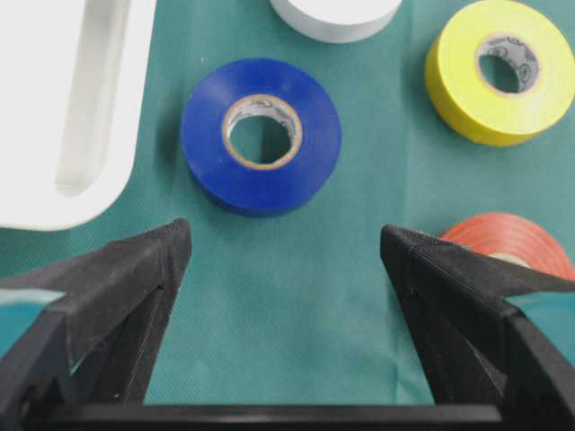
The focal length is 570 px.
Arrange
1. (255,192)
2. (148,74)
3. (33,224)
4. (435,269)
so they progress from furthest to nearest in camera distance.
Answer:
(148,74) → (255,192) → (33,224) → (435,269)

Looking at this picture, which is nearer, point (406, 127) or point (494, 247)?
point (494, 247)

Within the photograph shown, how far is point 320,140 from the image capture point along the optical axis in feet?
0.88

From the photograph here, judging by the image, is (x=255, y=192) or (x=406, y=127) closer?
(x=255, y=192)

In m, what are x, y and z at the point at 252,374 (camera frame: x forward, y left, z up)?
(0.257, 0.011, -0.073)

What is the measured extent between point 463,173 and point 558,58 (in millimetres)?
78

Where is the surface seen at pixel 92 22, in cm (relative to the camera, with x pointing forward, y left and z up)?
(28.3, 9.2, 9.4)

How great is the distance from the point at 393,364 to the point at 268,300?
66 millimetres

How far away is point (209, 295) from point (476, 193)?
14.3 cm

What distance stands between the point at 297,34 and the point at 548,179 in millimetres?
151

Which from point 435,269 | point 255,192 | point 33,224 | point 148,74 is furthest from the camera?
point 148,74

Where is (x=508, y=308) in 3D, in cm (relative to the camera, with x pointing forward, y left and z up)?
(9.8, -4.0, -1.7)

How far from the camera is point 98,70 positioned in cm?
27.8

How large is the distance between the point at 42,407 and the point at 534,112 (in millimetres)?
268

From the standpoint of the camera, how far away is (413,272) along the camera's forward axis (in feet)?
0.47

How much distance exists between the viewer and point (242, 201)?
256 mm

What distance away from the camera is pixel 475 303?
0.353 feet

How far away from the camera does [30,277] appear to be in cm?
11.0

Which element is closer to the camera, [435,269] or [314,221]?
[435,269]

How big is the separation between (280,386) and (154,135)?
13.2 centimetres

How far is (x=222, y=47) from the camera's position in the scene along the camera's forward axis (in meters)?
0.29

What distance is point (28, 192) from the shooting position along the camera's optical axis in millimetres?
260

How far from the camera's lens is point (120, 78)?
0.23 meters
